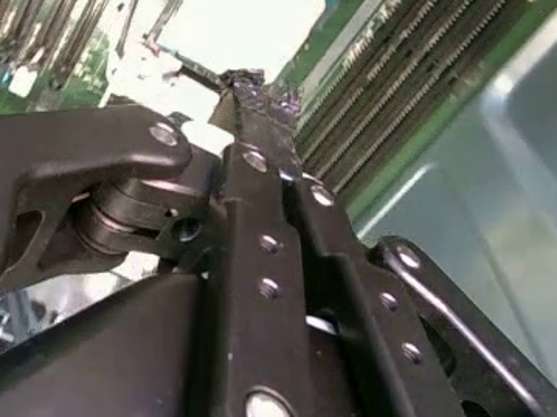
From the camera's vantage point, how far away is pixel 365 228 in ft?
0.877

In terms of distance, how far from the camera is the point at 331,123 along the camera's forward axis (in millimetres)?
243

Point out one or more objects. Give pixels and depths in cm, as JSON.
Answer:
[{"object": "cpu", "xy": [252, 6], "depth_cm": 20.6}]

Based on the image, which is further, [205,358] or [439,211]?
[439,211]

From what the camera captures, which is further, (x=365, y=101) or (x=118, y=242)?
(x=365, y=101)

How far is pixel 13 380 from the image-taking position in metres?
0.058

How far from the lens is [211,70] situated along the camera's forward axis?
22.2 cm

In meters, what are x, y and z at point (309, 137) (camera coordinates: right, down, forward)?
(0.012, -0.028, 0.244)

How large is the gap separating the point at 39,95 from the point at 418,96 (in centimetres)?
14.1

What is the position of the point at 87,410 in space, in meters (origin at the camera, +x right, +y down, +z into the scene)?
(-0.019, 0.020, 0.060)

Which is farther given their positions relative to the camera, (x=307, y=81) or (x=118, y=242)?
(x=307, y=81)

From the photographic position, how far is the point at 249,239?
0.301 ft

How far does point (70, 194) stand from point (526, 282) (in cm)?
13.7

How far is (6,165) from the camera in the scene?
8.0 centimetres

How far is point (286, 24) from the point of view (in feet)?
0.691

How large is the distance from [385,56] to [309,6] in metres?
0.037

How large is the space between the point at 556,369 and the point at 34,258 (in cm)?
13.0

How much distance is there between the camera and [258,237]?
9.4cm
